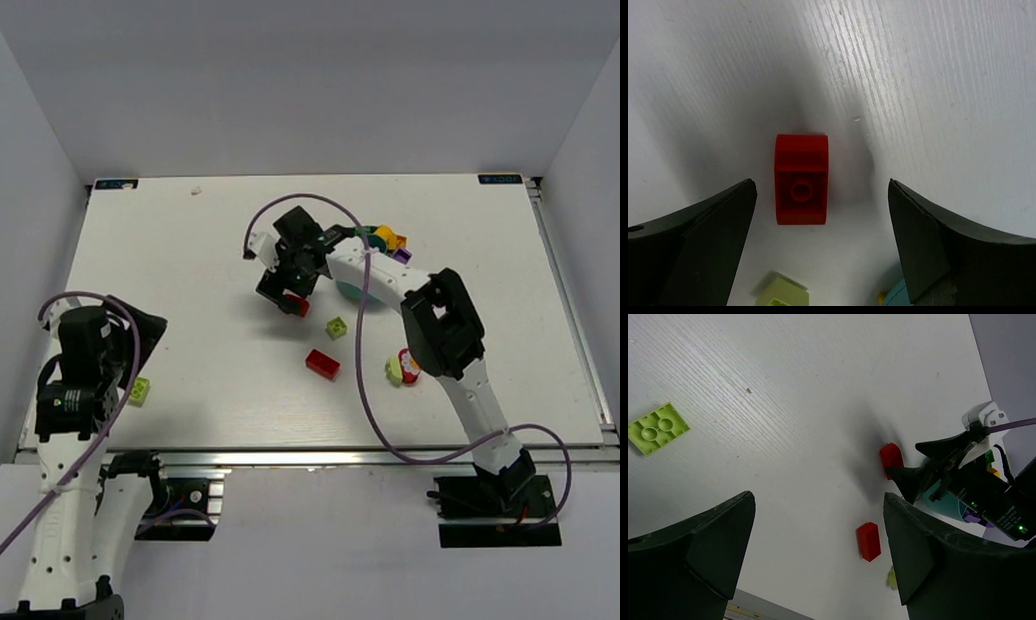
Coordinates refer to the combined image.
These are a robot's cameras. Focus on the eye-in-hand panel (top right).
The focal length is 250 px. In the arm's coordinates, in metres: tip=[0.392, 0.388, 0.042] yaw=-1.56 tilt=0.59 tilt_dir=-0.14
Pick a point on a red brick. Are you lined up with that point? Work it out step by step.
Red brick: at (801, 179)
Where the gripper would land: (821, 183)
Offset right in the picture ≈ -0.012 m
Offset up in the picture ≈ 0.003 m
Picture right, in the arm's axes = (cos(yaw), sin(yaw)) = (cos(-1.56), sin(-1.56)) = (0.011, -1.000)
Picture up, in the arm's axes = (-sin(yaw), cos(yaw)) = (1.000, 0.011)
Move = offset right × picture right + offset up × picture up = -0.012 × (0.011, -1.000) + 0.003 × (1.000, 0.011) = (0.003, 0.012) m
New position = tip + move = (0.392, 0.388) + (0.003, 0.012) = (0.395, 0.400) m
Length of the move = √(0.003² + 0.012²) = 0.012 m
Lined up (within 0.02 m)? 0.012 < 0.02, so yes
